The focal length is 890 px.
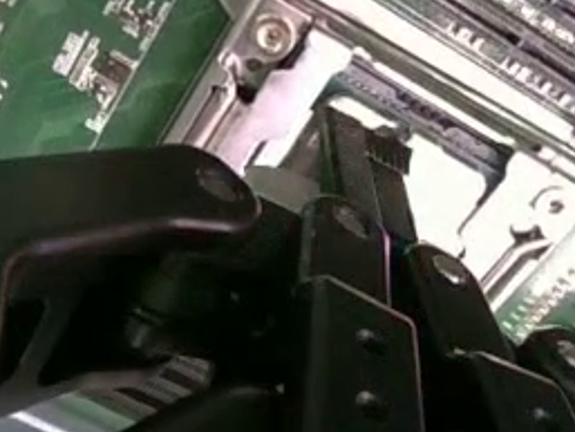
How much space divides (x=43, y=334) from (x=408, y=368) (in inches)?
1.55

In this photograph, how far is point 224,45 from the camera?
172mm

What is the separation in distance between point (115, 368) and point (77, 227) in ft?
0.071

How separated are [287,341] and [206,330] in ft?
0.055

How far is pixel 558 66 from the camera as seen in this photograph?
0.174 meters

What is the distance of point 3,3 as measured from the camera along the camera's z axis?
17.4 cm

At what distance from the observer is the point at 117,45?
0.177m

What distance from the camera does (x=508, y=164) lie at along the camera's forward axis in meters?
0.181

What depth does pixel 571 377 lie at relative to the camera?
0.114m

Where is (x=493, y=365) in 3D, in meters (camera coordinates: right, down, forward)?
(0.023, 0.017, 0.101)

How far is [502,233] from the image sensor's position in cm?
19.0

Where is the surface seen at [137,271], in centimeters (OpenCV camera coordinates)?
(-1.7, 0.7, 10.3)

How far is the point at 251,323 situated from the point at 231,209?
1.5cm

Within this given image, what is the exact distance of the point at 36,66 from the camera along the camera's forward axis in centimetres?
18.0

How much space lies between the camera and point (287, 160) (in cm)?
16.2

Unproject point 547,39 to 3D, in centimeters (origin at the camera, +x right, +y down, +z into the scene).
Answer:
(5.0, -3.4, 17.1)

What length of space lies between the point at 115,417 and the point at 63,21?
0.333 ft
